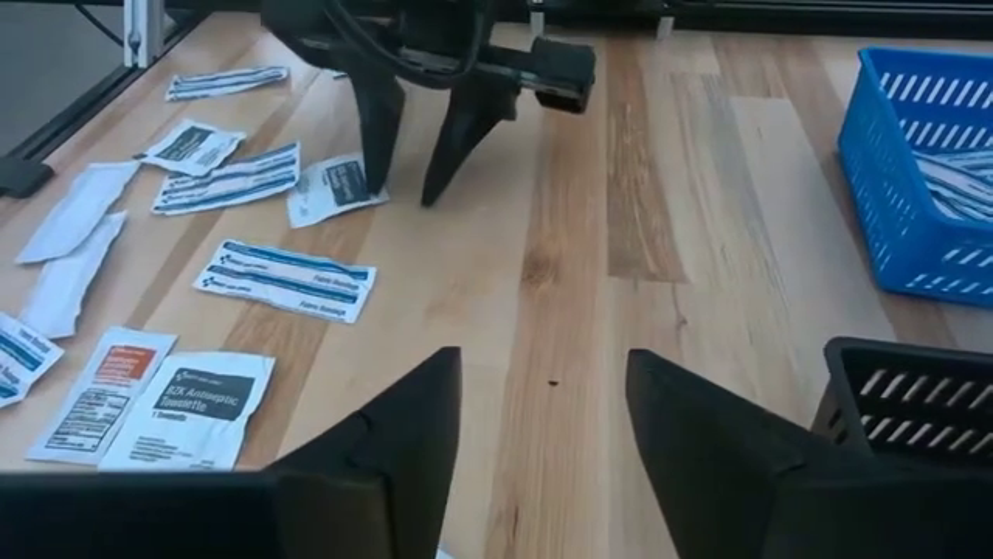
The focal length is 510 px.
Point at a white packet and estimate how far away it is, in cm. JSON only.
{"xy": [129, 354], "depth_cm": 23.2}
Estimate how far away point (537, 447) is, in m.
0.201
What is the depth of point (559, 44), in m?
0.258
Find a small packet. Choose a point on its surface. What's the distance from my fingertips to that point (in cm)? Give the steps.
Where the fingertips would meet: at (546, 366), depth ≈ 10.9 cm
Small packet: at (329, 193), depth ≈ 30.0 cm
Forward = object depth - fingertip depth = 30.0 - 10.9 = 19.1 cm
Right of the fingertips ≈ -11.0 cm
Down from the fingertips ≈ -7.0 cm
Straight-line distance = √(forward² + right² + down²) = √(19.1² + (-11.0)² + (-7.0)²) = 23.1 cm
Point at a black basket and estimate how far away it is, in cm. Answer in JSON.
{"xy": [905, 409], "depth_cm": 17.6}
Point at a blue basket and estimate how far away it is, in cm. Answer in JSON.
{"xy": [922, 98], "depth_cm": 29.6}
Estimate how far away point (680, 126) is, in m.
0.340
